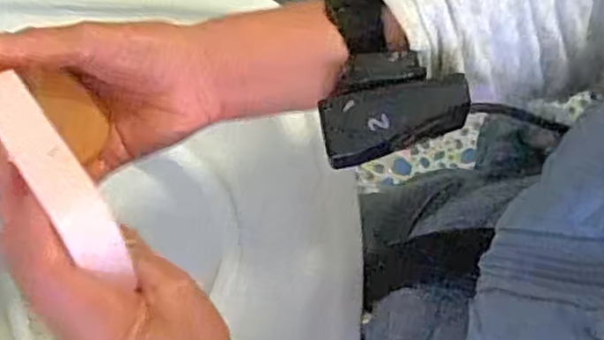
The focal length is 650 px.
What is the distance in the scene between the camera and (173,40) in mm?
331

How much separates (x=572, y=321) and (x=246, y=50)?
0.625 feet

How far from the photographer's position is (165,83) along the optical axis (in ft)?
1.103

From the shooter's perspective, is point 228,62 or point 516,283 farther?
point 228,62

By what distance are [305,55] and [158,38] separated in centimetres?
7.6

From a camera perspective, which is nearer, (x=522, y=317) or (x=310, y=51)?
(x=522, y=317)

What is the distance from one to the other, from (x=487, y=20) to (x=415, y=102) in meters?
0.057

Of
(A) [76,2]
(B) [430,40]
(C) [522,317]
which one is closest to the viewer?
(C) [522,317]

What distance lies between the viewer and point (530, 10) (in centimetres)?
33.1

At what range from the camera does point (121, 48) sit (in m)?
0.323

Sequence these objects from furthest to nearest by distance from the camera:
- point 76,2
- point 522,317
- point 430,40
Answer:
point 76,2 > point 430,40 > point 522,317

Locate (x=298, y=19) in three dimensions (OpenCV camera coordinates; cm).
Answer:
(-0.4, -7.8, 34.0)

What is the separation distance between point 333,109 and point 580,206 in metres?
0.113

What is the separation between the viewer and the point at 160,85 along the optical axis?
0.336 metres

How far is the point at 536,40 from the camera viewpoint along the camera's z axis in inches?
13.39

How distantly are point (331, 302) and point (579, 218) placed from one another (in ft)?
0.856

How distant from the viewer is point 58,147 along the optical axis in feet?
0.891

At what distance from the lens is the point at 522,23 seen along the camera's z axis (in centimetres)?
33.5

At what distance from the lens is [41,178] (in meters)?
0.259

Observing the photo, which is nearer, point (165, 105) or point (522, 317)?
point (522, 317)

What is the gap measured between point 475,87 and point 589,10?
6.0cm

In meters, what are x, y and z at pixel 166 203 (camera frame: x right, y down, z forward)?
(-0.122, 0.029, 0.569)

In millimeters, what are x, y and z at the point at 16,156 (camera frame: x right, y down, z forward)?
(-122, -6, 262)
